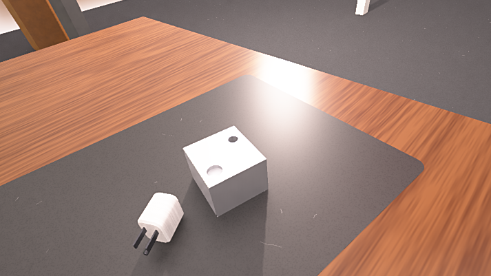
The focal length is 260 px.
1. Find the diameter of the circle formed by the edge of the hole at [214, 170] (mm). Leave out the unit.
16
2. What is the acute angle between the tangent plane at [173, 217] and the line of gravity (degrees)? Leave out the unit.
0
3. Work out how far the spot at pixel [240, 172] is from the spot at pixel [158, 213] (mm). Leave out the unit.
83
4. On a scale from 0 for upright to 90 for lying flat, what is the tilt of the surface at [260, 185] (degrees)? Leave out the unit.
0
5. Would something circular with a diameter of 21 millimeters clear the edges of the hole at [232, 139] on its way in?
No
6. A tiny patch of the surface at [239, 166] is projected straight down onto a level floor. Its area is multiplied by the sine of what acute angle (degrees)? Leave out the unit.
90
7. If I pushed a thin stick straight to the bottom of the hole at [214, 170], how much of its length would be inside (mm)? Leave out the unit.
4
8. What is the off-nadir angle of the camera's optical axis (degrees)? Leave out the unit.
50
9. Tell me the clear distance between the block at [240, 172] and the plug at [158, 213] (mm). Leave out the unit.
28
